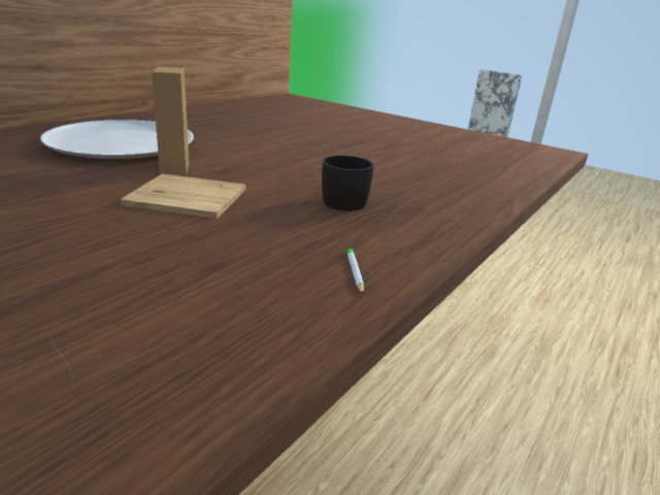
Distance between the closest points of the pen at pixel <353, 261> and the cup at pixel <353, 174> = 125 millimeters
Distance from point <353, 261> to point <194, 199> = 245 millimeters
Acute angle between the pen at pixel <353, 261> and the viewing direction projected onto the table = 8°
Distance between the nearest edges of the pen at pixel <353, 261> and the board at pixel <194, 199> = 174 millimeters
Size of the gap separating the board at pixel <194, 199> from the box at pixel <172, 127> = 13 millimeters
